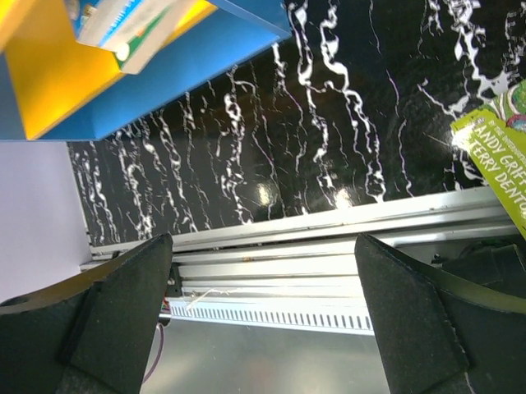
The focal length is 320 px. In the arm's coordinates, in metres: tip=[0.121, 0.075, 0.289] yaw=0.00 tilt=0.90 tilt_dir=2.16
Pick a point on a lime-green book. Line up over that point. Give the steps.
Lime-green book: at (493, 157)
Spot straight below the gripper: (400, 185)
Offset right in the picture ≈ 0.087 m
Offset up in the picture ≈ 0.036 m
Picture right, in the arm's axes = (cos(yaw), sin(yaw)) = (cos(0.00), sin(0.00)) = (1.000, 0.000)
Picture up, in the arm's axes = (-sin(yaw), cos(yaw)) = (0.000, 1.000)
Move = offset right × picture right + offset up × picture up = 0.087 × (1.000, 0.000) + 0.036 × (0.000, 1.000) = (0.087, 0.036) m
Target = tip + move = (0.121, 0.075) + (0.087, 0.036) = (0.208, 0.111) m
Length of the move = √(0.087² + 0.036²) = 0.094 m
Lined up before the move (within 0.02 m)? 0.094 ≥ 0.02, so no
